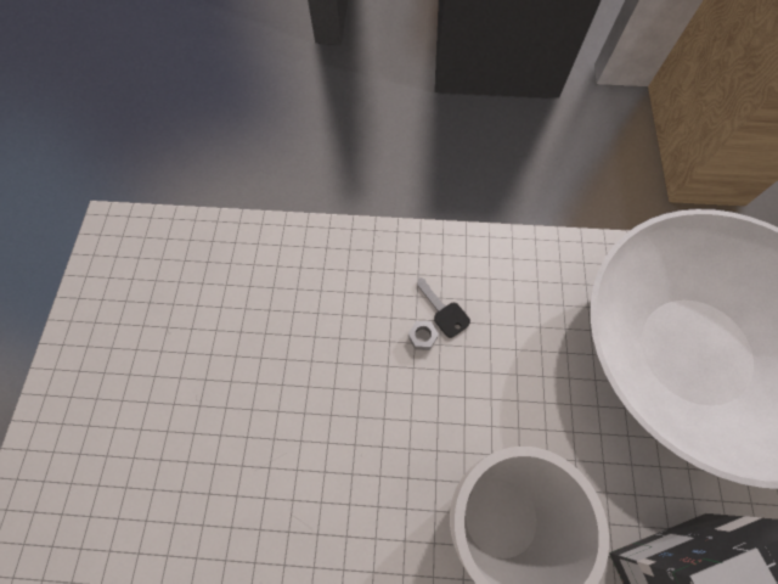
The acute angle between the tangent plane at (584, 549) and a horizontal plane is 88 deg.
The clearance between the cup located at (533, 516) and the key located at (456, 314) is 77mm.
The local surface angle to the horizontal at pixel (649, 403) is 37 deg.
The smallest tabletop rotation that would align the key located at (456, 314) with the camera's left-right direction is 55 deg.
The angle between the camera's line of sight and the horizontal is 68 deg.
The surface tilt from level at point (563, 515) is 81 deg.
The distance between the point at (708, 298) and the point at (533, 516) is 176mm.
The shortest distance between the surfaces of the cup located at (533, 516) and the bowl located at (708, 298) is 48mm.
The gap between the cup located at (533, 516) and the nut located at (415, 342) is 73mm.
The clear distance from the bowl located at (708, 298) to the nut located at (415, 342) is 86mm.
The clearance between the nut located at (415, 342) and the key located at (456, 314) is 4mm.
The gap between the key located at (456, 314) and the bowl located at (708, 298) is 70mm.
